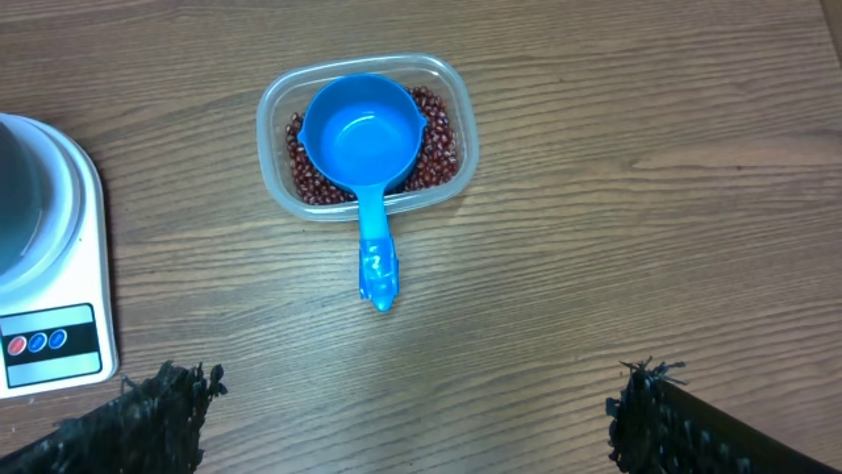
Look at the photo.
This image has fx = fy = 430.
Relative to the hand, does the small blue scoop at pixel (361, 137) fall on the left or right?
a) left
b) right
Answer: a
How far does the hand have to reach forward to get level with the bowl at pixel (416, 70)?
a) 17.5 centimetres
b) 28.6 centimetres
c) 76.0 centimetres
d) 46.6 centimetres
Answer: b
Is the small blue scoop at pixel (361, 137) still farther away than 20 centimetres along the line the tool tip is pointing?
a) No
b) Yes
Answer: b
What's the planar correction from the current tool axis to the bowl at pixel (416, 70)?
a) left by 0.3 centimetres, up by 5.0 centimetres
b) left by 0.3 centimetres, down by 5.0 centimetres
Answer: a
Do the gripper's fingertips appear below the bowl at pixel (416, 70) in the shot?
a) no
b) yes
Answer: b
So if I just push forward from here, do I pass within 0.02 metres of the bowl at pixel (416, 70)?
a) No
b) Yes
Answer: a
